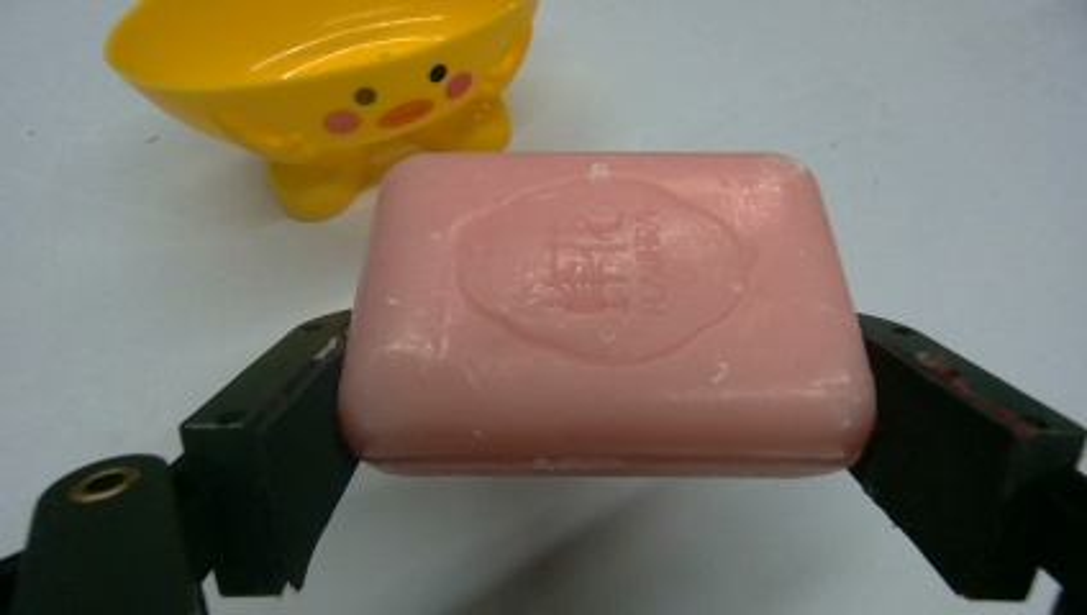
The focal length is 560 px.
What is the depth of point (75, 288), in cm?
17.0
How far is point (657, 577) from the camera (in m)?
0.132
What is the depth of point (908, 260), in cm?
18.5
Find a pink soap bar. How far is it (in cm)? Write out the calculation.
Pixel: (606, 329)
Edges: (355, 315), (852, 315)
Apparent size = 852 - 355 = 497 px
Actual size: about 7.1 cm
Distance = focal length * actual size / apparent size = 560 * 7.1 / 497 = 8.0 cm
